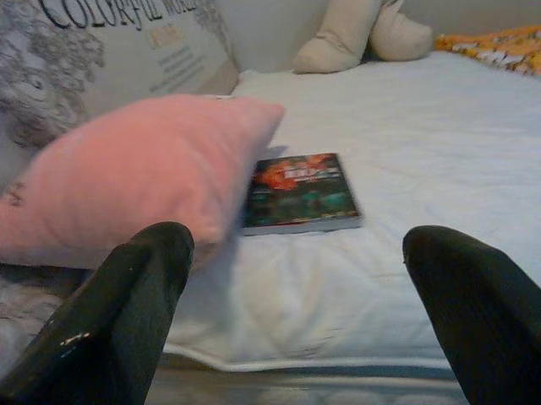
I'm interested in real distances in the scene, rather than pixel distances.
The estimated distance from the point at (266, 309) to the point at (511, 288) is 11.9 inches.
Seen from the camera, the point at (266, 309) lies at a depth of 13.7 inches.
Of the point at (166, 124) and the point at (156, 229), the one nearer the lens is the point at (156, 229).
